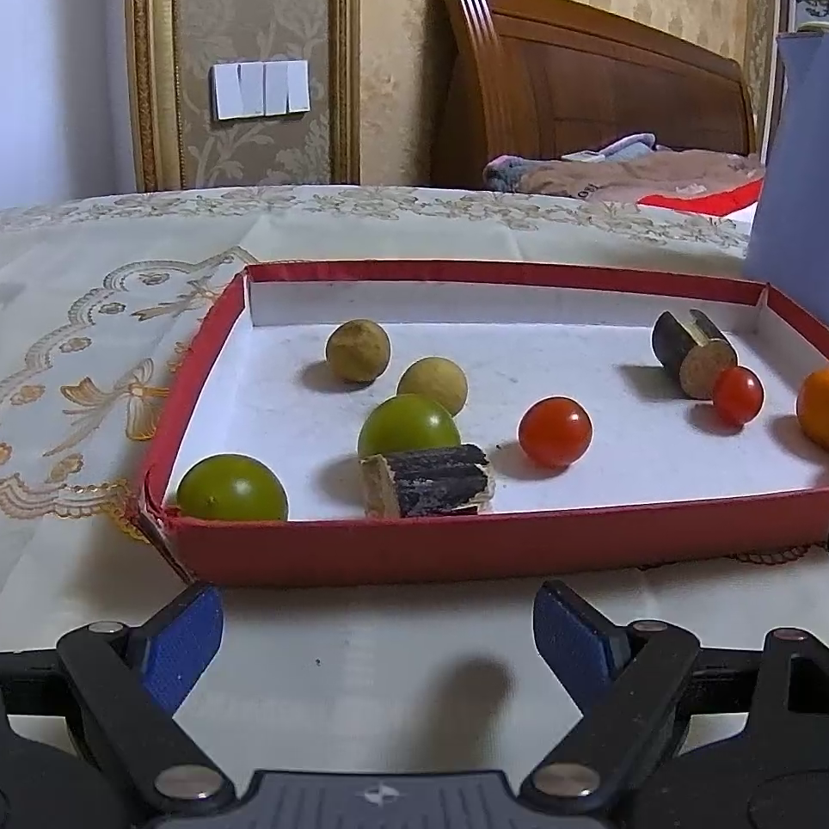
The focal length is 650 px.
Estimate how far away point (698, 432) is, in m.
0.262
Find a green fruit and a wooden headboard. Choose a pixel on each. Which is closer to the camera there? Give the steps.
Green fruit: pixel (224, 488), depth: about 18.2 cm
Wooden headboard: pixel (549, 77), depth: about 124.1 cm
Comparison: 18.2 < 124.1
Answer: green fruit
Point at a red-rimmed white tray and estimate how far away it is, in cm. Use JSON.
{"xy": [665, 484], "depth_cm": 23.4}
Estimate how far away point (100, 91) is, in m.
0.810
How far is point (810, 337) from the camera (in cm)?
30.6
